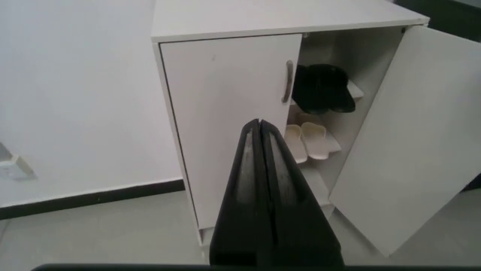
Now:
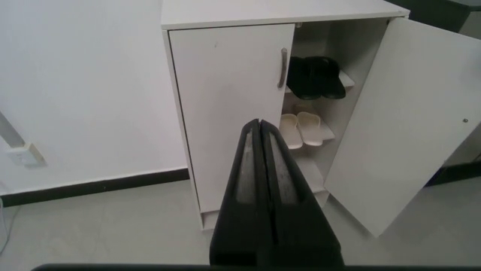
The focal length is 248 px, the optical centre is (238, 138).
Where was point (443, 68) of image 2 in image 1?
[467, 83]
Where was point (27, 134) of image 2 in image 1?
[15, 146]
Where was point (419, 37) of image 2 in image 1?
[441, 47]
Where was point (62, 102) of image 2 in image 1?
[51, 113]
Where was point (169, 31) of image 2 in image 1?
[160, 43]
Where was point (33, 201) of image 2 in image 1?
[23, 214]
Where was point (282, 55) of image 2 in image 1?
[287, 67]
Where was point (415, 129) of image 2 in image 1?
[432, 148]
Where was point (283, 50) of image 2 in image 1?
[289, 62]
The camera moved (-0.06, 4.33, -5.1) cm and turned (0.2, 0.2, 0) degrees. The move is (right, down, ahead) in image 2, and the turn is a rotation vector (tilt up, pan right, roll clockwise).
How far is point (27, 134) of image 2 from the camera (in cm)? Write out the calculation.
In image 1: (15, 146)
Lens distortion: small
Corrected for the turn = (15, 146) rotated by (-0.2, -0.2, 0) degrees = (13, 147)
Parallax in x = 13 − 27 = -14 px
Pixels from centre = 13 − 238 = -225 px
Depth = (focal length × move right − pixels from centre × move ahead) ÷ parallax = (248 × (-0.06) − (-225) × (-5.1)) ÷ (-14) = (-14.88 − 1147.5) ÷ (-14) = -1162.38 ÷ (-14) = 83.0 cm
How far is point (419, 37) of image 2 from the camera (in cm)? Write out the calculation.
In image 1: (441, 47)
Lens distortion: small
Corrected for the turn = (441, 47) rotated by (-0.2, -0.2, 0) degrees = (439, 48)
Parallax in x = 439 − 419 = 20 px
Pixels from centre = 439 − 238 = 201 px
Depth = (focal length × move right − pixels from centre × move ahead) ÷ parallax = (248 × (-0.06) − 201 × (-5.1)) ÷ 20 = (-14.88 − (-1025.1)) ÷ 20 = 1010.22 ÷ 20 = 50.5 cm
